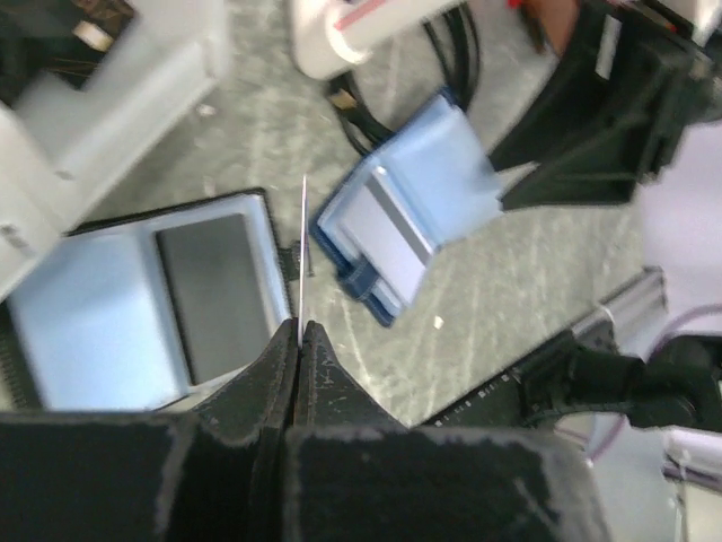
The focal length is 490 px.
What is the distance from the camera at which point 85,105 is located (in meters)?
0.221

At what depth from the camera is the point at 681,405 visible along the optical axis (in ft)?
1.425

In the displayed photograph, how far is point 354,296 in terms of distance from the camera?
33.0 centimetres

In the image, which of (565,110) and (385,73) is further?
(385,73)

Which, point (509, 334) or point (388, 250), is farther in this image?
point (509, 334)

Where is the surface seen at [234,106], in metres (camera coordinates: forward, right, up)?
(0.283, -0.075, 0.097)

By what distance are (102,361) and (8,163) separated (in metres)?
0.111

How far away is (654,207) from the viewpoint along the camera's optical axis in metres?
0.712

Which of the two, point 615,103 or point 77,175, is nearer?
point 77,175

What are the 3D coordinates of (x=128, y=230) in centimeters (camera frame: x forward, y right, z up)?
(23.5, -11.7, 2.0)

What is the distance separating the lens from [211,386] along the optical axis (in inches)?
10.44

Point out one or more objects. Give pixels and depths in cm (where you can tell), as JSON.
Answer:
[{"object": "thin card", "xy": [302, 243]}, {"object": "black-edged folio", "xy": [107, 316], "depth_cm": 22.9}]

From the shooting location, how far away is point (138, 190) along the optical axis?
248mm

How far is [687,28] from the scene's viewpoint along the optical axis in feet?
0.866

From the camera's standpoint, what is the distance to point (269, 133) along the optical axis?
300 millimetres

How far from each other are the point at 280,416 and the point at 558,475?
5.4 centimetres

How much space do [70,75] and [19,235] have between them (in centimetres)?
8.7
